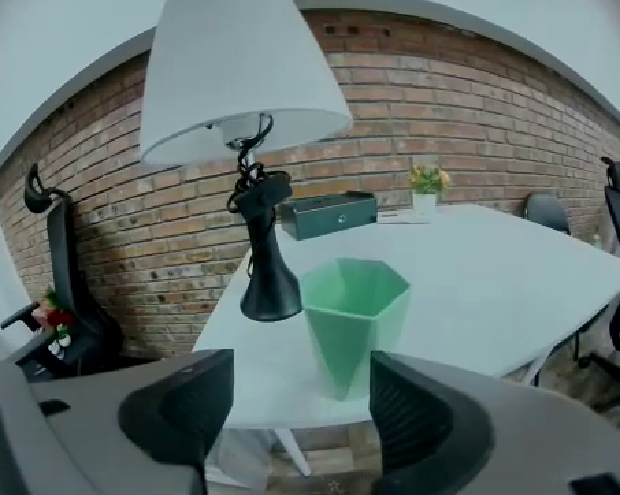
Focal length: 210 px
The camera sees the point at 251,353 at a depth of 19 cm.
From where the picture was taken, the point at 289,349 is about 20 cm away.
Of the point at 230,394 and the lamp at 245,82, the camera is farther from the lamp at 245,82.
